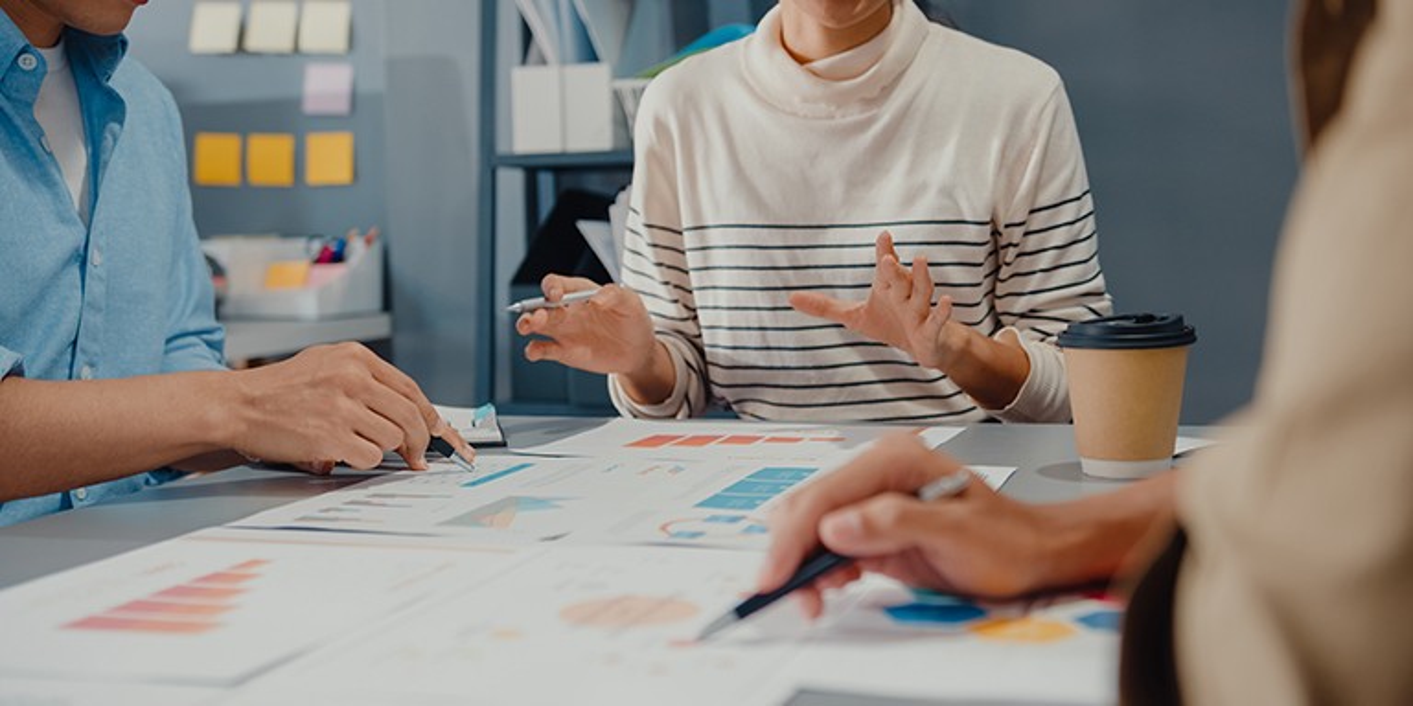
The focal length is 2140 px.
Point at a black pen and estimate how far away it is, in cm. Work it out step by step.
Position in the image: (827, 559)
Opposite edges: (698, 640), (970, 471)
Size in the image = √((970 − 698)² + (640 − 471)²) = 320 px
True size ≈ 14.6 cm
Depth = focal length × true size ÷ size in the image = 2140 × 14.6 ÷ 320 = 97.6 cm
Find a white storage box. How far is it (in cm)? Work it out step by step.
Position in the image: (300, 298)
Opposite edges: (203, 249), (381, 289)
Size in the image = √((381 − 203)² + (289 − 249)²) = 182 px
True size ≈ 21.5 cm
Depth = focal length × true size ÷ size in the image = 2140 × 21.5 ÷ 182 = 252.8 cm
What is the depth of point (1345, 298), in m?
0.740
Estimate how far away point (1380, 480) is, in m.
0.729
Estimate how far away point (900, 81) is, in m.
1.711
